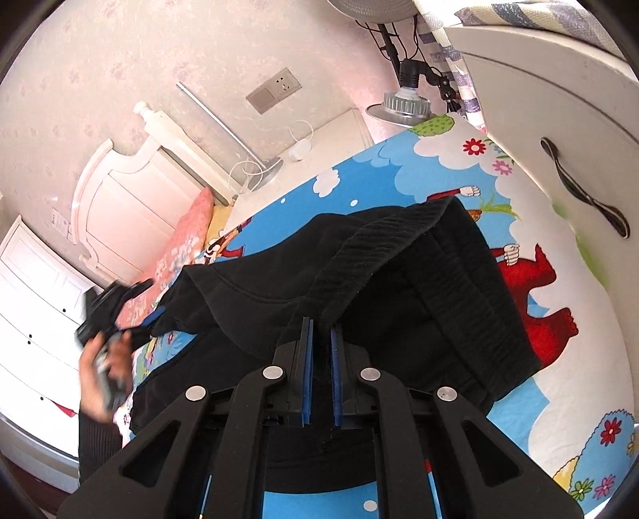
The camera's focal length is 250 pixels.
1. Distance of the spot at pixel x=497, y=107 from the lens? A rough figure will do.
Approx. 20 cm
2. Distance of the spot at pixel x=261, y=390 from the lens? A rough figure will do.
Approx. 7 cm
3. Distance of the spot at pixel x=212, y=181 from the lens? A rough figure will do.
Approx. 85 cm
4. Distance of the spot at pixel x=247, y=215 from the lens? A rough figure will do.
Approx. 68 cm
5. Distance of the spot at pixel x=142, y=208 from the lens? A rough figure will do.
Approx. 95 cm
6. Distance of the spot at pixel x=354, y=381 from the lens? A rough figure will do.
Approx. 8 cm
